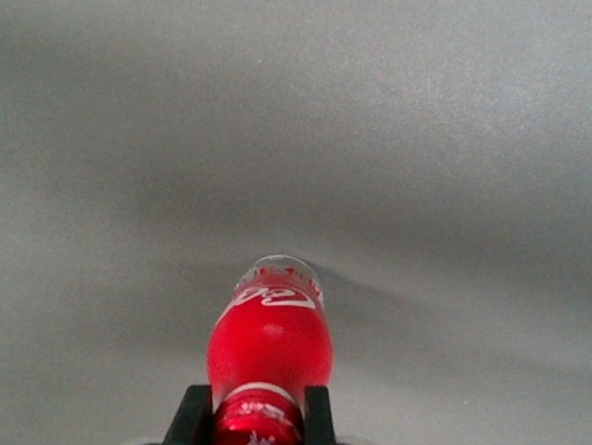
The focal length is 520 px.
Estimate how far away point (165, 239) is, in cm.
31.2
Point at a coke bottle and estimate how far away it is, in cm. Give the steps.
Pixel: (265, 365)
Opposite edges: (210, 382), (326, 382)
Span in pixels = 326 - 210 = 116 px
True span ≈ 4.1 cm
Distance from the camera = focal length × true span / span in pixels = 520 × 4.1 / 116 = 18.4 cm
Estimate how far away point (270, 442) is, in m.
0.13
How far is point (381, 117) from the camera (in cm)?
29.9
